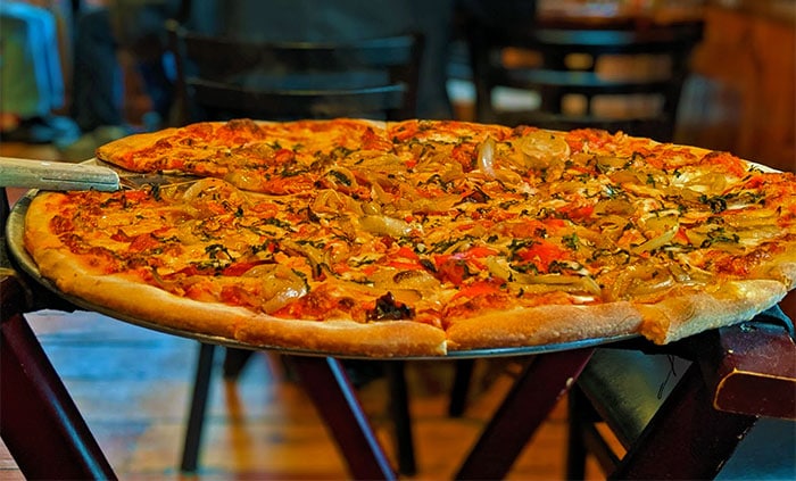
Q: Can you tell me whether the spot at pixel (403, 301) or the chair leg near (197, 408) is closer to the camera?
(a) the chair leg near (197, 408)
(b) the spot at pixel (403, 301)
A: (b) the spot at pixel (403, 301)
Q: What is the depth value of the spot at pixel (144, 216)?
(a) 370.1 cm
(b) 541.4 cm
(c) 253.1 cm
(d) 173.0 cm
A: (d) 173.0 cm
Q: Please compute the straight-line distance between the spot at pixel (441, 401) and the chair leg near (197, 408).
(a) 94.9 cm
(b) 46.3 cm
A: (b) 46.3 cm
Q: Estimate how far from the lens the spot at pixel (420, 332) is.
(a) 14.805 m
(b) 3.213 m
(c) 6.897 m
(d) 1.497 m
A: (d) 1.497 m
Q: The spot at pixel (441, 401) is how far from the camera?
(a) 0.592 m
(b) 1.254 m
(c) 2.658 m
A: (c) 2.658 m
